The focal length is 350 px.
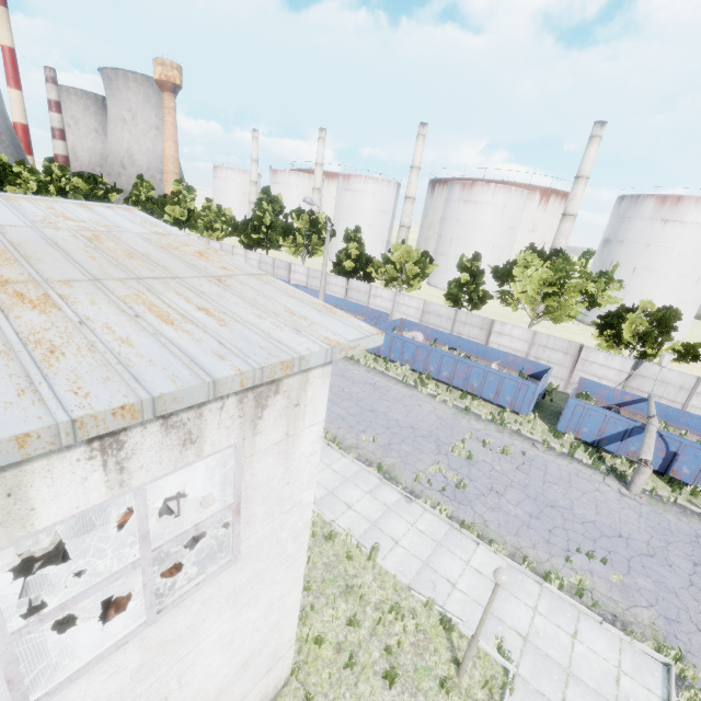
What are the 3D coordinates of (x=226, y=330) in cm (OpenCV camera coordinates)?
(-140, -23, 396)

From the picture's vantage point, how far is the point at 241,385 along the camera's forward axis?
10.8ft

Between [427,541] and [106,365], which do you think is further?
[427,541]

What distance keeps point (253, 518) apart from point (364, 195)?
71.3 metres

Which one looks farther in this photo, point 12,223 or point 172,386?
point 12,223

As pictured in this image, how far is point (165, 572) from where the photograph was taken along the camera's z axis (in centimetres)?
758

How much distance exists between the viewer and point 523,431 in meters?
19.0

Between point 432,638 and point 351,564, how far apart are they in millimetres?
2735

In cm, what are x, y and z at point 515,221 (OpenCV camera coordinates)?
(2640, -2061, 5612)

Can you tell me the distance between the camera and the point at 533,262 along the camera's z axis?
1072 inches

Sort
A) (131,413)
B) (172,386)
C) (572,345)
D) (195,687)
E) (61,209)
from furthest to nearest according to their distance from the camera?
1. (572,345)
2. (61,209)
3. (195,687)
4. (172,386)
5. (131,413)

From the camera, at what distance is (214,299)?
4715 millimetres

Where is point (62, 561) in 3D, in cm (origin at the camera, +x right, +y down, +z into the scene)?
(-670, 491, 816)

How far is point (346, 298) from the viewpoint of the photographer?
36.4 meters

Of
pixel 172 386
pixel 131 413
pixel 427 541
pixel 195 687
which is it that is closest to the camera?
pixel 131 413

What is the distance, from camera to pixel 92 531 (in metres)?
8.29

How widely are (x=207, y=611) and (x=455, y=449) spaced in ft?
44.6

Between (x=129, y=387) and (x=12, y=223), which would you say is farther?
(x=12, y=223)

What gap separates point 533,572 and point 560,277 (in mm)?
24057

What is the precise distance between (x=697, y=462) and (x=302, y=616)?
18657mm

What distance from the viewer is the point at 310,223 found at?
4147 centimetres

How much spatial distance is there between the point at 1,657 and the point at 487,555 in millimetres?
11929

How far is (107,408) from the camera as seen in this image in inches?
96.2
